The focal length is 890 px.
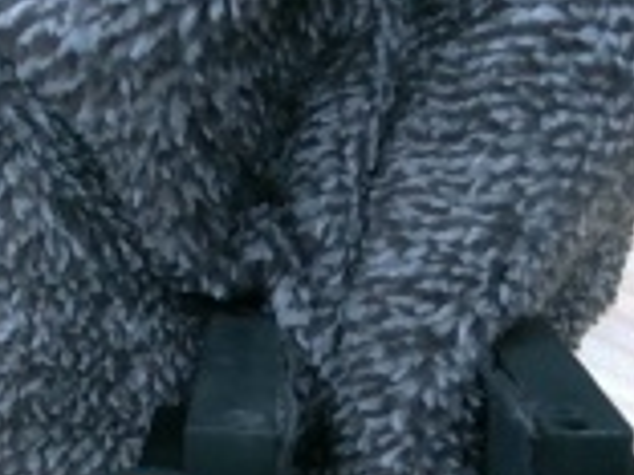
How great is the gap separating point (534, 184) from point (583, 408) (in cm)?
2.1

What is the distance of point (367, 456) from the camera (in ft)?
0.265

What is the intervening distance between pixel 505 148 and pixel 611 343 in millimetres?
145

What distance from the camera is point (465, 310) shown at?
0.268ft

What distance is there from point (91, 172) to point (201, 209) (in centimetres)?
1.1

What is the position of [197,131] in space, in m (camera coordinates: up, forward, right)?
(0.010, 0.082, -0.011)

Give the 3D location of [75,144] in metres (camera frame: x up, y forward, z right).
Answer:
(0.009, 0.082, -0.022)

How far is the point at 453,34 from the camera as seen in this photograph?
0.084 meters

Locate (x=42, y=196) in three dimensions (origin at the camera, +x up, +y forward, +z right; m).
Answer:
(0.004, 0.080, -0.025)

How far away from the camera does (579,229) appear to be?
8.7 cm

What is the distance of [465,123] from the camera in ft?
0.269

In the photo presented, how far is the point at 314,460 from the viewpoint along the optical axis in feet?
0.281

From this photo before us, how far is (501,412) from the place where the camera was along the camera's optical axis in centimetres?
7.7

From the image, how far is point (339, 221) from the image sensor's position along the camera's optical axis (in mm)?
87

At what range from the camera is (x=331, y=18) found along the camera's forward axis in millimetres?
87

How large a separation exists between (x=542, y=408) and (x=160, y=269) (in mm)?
38

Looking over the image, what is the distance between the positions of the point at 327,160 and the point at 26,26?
30 millimetres

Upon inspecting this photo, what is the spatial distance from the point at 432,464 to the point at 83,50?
0.157 feet
